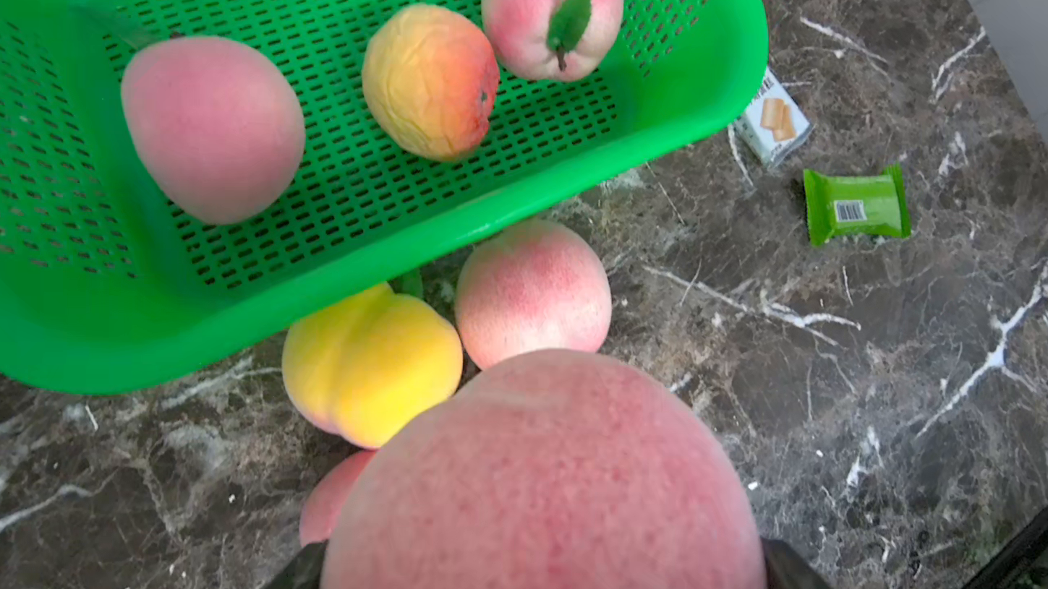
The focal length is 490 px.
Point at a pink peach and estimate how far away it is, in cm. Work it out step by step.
Location: (531, 282)
Opposite edges: (455, 302), (607, 278)
Apparent span = √((607 − 455)² + (302 − 278)²) = 154 px
Physical span ≈ 7.8 cm
Depth = focal length × physical span ÷ apparent span = 490 × 7.8 ÷ 154 = 24.8 cm
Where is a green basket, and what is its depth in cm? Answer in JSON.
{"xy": [98, 294], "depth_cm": 21.1}
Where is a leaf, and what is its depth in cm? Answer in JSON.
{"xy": [571, 20], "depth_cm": 25.9}
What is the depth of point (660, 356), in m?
0.325
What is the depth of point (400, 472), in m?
0.081
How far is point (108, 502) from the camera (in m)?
0.248
